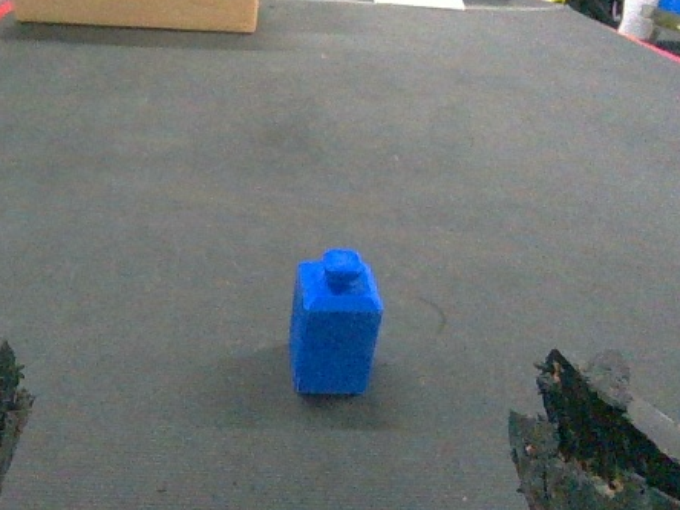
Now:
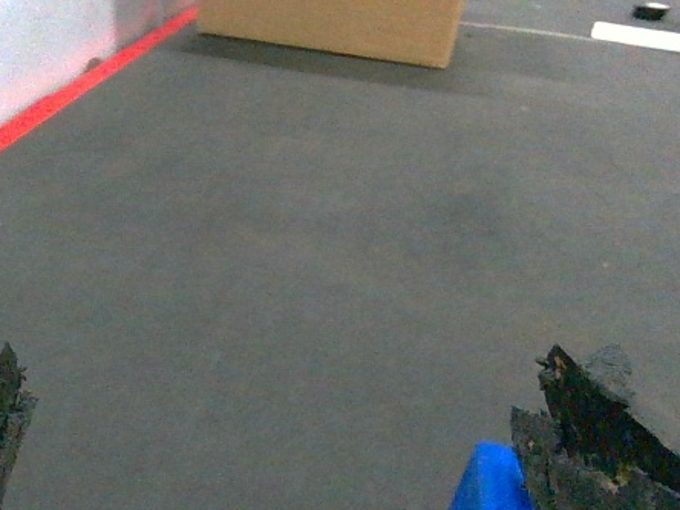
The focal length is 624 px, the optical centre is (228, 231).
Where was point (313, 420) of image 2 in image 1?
[169, 299]
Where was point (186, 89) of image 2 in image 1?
[10, 70]
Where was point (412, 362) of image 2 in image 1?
[249, 245]
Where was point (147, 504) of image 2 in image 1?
[28, 385]
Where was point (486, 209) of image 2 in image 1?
[299, 132]
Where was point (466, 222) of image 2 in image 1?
[283, 143]
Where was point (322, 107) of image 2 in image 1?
[146, 72]
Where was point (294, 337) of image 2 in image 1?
[144, 244]
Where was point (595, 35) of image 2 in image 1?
[376, 0]
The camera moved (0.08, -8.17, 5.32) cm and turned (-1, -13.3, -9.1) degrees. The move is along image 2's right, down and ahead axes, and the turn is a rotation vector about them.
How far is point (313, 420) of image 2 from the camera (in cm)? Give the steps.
In image 1: (169, 299)
Lens distortion: small
With the camera's turn undone = (169, 299) rotated by (1, 13.3, 9.1) degrees = (305, 290)
Disparity in y = 290 - 420 = -130 px
Pixels from centre = 290 - 231 = 59 px
Depth = (focal length × move down - pixels from centre × move ahead) / disparity = (624 × (-8.17) - 59 × 5.32) / (-130) = (-5098.08 - 313.88) / (-130) = -5411.96 / (-130) = 41.6 cm
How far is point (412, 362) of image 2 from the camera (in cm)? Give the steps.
In image 1: (249, 245)
Lens distortion: small
With the camera's turn undone = (249, 245) rotated by (1, 13.3, 9.1) degrees = (395, 249)
Disparity in y = 249 - 362 = -113 px
Pixels from centre = 249 - 231 = 18 px
Depth = (focal length × move down - pixels from centre × move ahead) / disparity = (624 × (-8.17) - 18 × 5.32) / (-113) = (-5098.08 - 95.76) / (-113) = -5193.84 / (-113) = 46.0 cm
